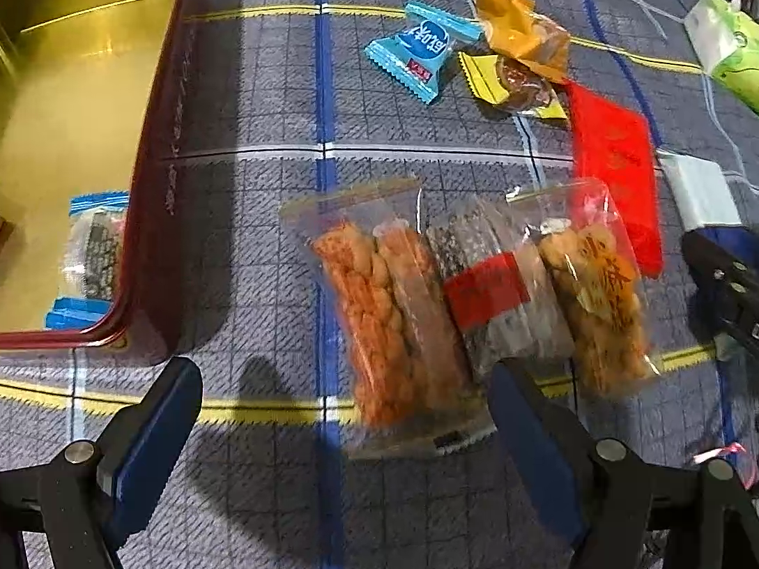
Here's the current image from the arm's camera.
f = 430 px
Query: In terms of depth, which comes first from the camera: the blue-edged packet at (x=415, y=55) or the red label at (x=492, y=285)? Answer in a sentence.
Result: Depth-wise, of the blue-edged packet at (x=415, y=55) and the red label at (x=492, y=285), the nearer is the red label.
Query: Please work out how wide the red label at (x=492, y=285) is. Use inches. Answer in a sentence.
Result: In reality, the red label at (x=492, y=285) is 0.7 inches wide.
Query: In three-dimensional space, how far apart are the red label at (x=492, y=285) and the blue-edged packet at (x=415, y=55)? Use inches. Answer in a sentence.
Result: The straight-line distance between the red label at (x=492, y=285) and the blue-edged packet at (x=415, y=55) is 4.8 inches.
